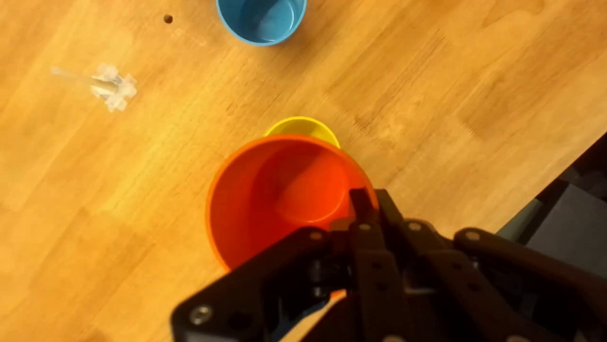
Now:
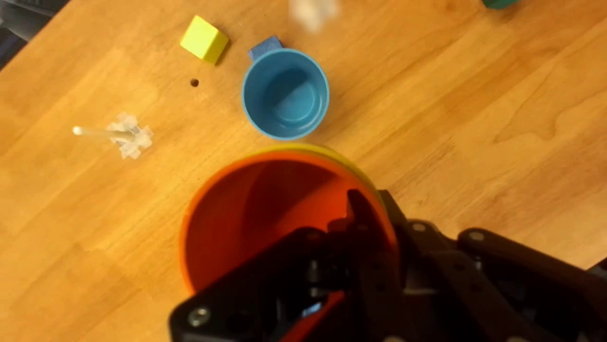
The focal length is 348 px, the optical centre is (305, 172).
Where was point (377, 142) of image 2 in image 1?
[365, 48]
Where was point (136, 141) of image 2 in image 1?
[120, 91]
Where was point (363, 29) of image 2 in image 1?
out of view
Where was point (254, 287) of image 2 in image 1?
on the gripper
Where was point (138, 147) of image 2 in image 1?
[124, 98]
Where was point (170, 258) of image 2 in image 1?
[178, 207]
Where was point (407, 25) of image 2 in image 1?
out of view
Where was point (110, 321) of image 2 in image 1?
[131, 282]
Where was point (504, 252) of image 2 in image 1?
on the gripper
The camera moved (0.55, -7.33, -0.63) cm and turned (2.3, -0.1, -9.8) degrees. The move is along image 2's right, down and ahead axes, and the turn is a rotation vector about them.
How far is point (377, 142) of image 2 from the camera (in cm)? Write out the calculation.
In image 1: (365, 48)
Lens distortion: small
Without the rotation = (365, 48) rotated by (-2.3, 0.1, 9.8) degrees = (384, 75)
Parallax in y = 75 − 142 = -67 px
Pixels from centre = 75 − 172 = -97 px
Depth = (focal length × move down − pixels from centre × move ahead) / parallax = (348 × (-7.33) − (-97) × (-0.63)) / (-67) = (-2550.84 − 61.11) / (-67) = -2611.95 / (-67) = 39.0 cm
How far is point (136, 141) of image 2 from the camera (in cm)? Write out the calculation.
In image 1: (120, 91)
Lens distortion: small
Without the rotation = (120, 91) rotated by (-2.3, 0.1, 9.8) degrees = (138, 76)
Parallax in y = 76 − 141 = -65 px
Pixels from centre = 76 − 172 = -96 px
Depth = (focal length × move down − pixels from centre × move ahead) / parallax = (348 × (-7.33) − (-96) × (-0.63)) / (-65) = (-2550.84 − 60.48) / (-65) = -2611.32 / (-65) = 40.2 cm
